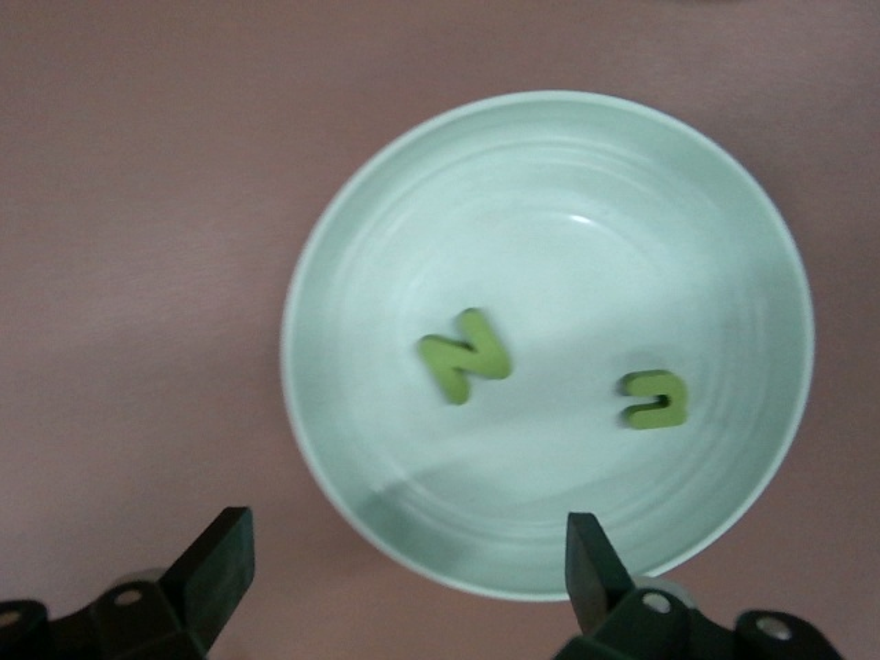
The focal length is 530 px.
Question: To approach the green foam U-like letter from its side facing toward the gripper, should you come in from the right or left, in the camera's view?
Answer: left

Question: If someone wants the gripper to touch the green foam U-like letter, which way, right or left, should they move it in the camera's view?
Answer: right

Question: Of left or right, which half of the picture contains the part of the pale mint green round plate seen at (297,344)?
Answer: left

